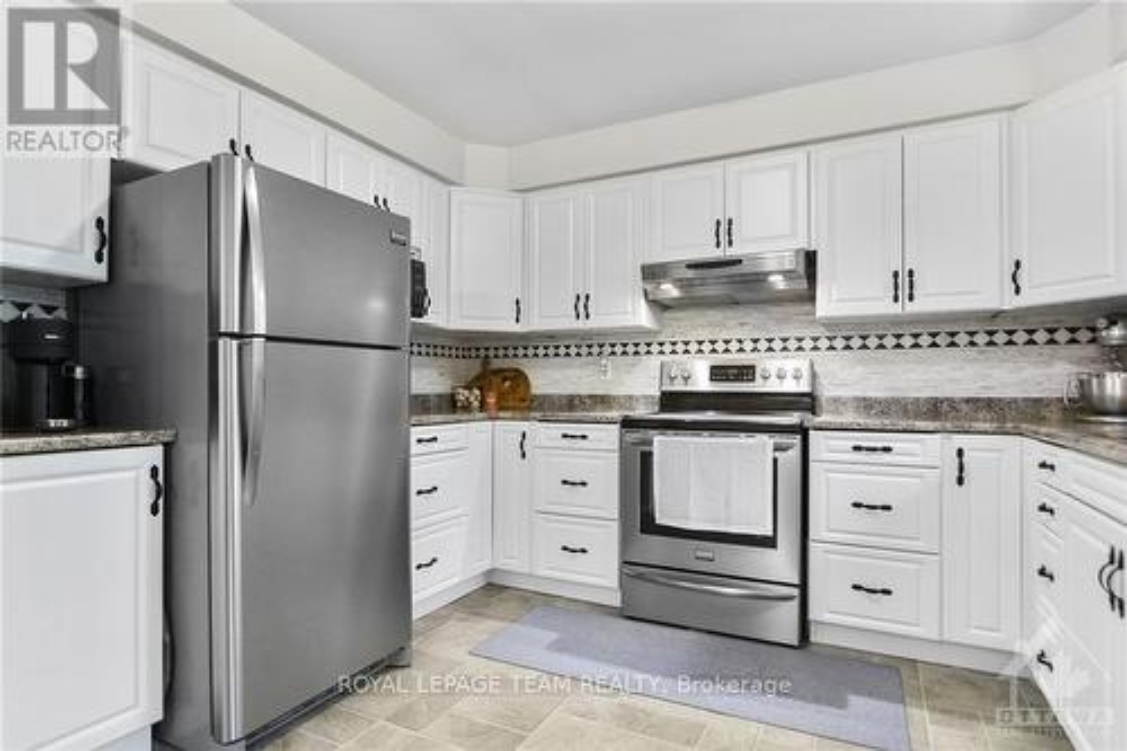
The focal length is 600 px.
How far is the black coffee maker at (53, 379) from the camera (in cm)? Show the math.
Edges: (48, 316), (48, 432)
Real span ≈ 34.9 cm
Apparent span = 432 − 316 = 116 px
Depth = focal length × real span ÷ apparent span = 600 × 34.9 ÷ 116 = 180.5 cm
